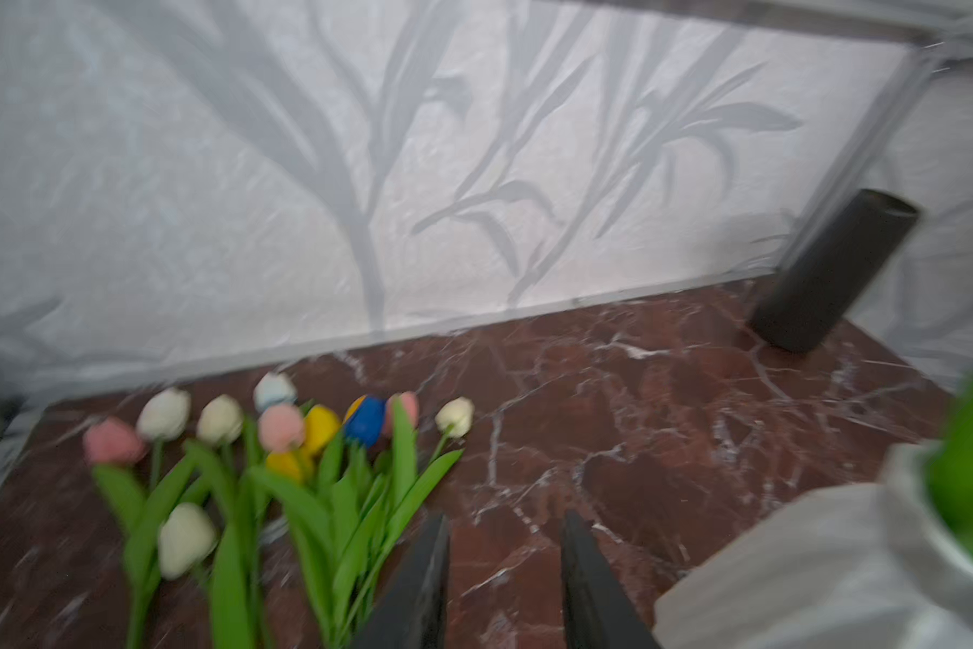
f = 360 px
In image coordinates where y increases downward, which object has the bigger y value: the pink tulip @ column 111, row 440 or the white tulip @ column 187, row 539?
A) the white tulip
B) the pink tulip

A)

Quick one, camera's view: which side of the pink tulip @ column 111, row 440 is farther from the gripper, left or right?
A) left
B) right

A)

